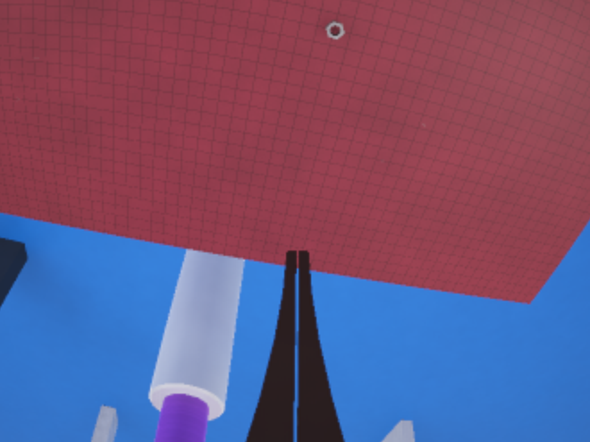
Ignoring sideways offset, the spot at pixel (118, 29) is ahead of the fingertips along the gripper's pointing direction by 17.8 cm.
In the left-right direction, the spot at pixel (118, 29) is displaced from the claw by 11.1 cm left.
